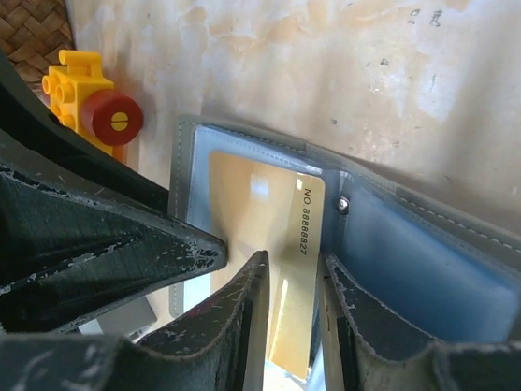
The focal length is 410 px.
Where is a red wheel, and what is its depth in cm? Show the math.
Position in the image: (110, 111)
Endpoints: (94, 134), (130, 98)
Size in the image = √((130 - 94)² + (134 - 98)²) = 51 px
True size ≈ 2.5 cm
Distance = focal length · true size / size in the image = 410 · 2.5 / 51 = 20.1 cm
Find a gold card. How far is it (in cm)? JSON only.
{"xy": [267, 197], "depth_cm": 14.9}
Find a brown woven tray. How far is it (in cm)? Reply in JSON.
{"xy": [14, 4], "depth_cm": 21.9}
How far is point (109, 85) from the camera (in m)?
0.21
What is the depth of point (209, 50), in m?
0.17
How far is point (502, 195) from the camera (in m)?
0.11
